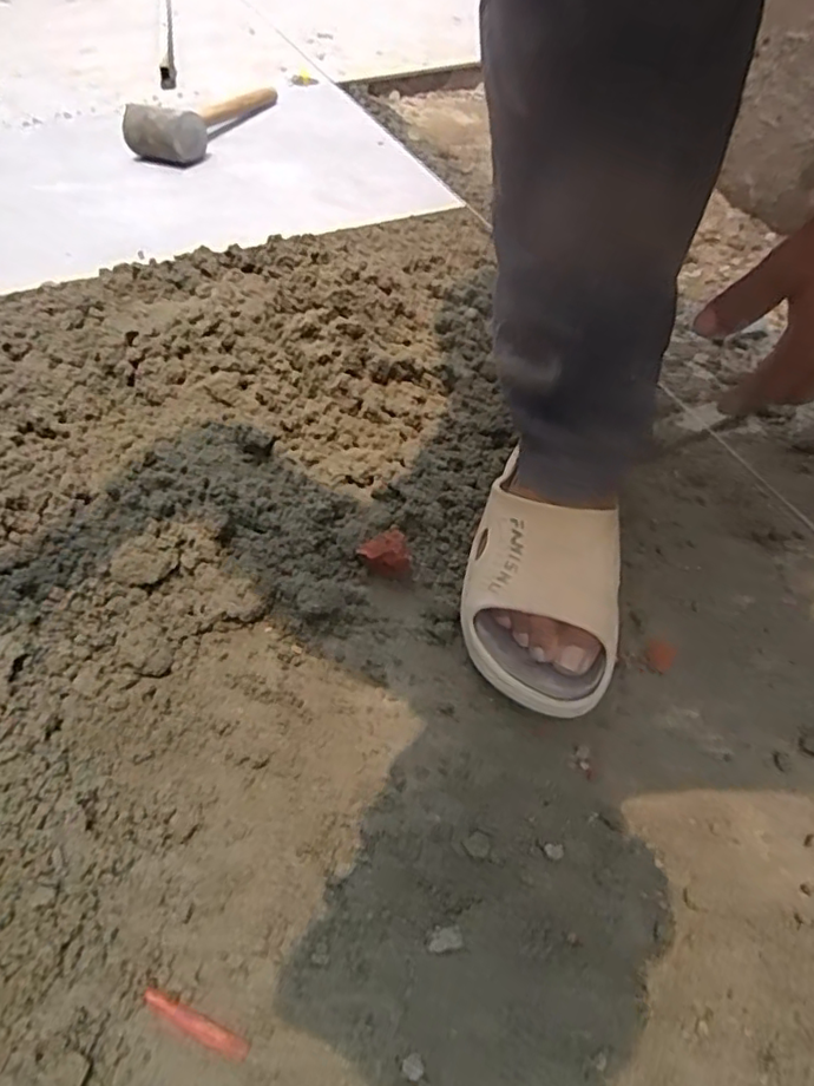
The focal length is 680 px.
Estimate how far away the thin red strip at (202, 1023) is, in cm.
35.2
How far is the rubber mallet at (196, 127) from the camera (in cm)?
107.3
